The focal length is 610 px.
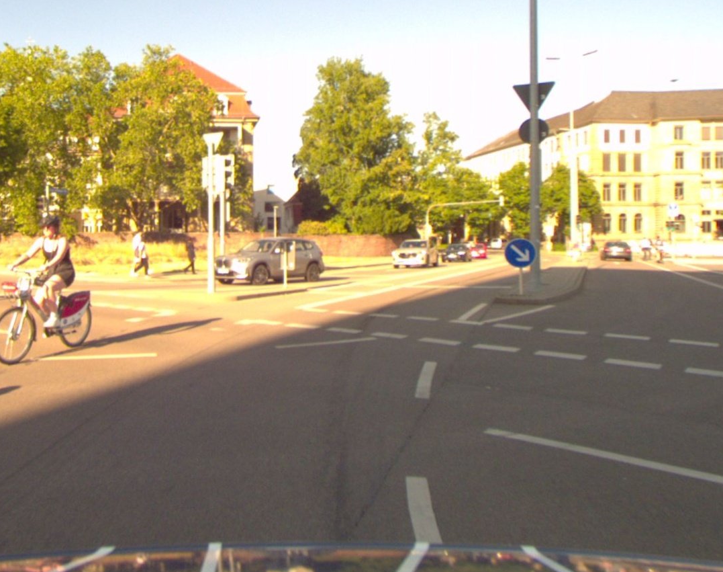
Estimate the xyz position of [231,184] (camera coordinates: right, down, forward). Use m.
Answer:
(-3.17, -2.41, 14.22)

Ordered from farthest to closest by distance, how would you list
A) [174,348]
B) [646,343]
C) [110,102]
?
[110,102] > [646,343] > [174,348]

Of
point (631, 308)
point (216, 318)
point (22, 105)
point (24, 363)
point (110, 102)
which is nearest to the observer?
point (24, 363)

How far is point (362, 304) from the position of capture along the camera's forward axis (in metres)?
14.5

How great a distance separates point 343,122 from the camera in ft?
219

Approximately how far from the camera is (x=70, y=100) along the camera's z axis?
2099 inches

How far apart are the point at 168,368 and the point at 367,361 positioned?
98.3 inches

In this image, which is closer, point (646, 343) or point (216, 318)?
point (646, 343)

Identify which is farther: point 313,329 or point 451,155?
point 451,155

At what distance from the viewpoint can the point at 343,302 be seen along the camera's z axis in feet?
49.2

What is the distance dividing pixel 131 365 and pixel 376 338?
151 inches

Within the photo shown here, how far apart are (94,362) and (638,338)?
308 inches

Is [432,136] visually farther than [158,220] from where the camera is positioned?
Yes

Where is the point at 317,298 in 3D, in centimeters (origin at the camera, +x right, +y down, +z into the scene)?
(-129, 33, 1613)

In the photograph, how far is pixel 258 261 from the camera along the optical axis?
19793 mm

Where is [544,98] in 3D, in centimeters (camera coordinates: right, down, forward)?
(374, -406, 1421)

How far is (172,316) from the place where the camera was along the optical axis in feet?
36.9

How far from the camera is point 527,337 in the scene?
33.1 feet

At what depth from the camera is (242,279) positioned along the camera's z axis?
2013 centimetres

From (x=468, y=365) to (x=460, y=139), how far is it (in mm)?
63662

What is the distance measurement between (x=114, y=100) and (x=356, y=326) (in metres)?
44.9

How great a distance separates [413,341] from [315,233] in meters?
49.0

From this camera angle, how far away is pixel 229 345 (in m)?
8.60
